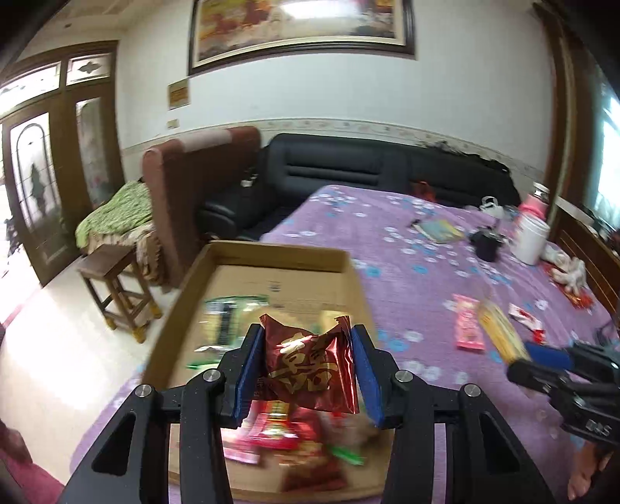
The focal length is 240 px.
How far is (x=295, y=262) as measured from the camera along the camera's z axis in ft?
1.130

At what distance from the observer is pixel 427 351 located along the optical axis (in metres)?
0.238

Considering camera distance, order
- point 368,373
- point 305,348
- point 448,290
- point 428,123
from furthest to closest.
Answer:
point 428,123
point 448,290
point 305,348
point 368,373

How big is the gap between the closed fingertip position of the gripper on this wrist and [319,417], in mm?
95

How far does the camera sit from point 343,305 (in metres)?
0.291

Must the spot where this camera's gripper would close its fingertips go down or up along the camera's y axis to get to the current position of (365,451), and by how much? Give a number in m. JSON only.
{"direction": "down", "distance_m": 0.114}

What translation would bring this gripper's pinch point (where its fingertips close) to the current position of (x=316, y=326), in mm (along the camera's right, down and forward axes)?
(12, 32, 133)

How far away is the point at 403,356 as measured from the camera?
0.235 meters

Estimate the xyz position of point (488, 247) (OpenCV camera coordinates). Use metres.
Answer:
(0.373, -0.041, 0.384)

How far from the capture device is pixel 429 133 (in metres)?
1.307

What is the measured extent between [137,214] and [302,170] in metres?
1.280

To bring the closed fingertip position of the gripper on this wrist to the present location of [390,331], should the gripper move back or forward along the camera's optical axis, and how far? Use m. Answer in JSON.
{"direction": "forward", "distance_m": 0.135}

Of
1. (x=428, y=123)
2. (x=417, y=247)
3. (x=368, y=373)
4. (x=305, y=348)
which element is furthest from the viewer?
(x=428, y=123)

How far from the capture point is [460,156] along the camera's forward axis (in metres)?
1.224

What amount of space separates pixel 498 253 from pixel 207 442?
60.3 cm

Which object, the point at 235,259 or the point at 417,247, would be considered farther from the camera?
the point at 417,247

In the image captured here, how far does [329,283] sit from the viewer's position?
0.331 m

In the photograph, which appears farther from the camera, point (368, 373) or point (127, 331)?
point (127, 331)

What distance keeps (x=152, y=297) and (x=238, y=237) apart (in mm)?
633

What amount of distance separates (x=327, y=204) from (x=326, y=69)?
4.689ft

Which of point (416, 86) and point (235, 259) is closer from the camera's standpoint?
point (235, 259)

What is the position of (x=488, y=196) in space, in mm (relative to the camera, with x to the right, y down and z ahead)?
(1196, -466, 1180)

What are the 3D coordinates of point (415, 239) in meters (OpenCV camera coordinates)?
(0.226, -0.058, 0.456)

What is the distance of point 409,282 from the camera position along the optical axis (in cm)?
33.7

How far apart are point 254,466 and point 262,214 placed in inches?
53.22

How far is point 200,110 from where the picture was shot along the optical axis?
1660 mm

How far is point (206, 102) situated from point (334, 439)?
7.711 ft
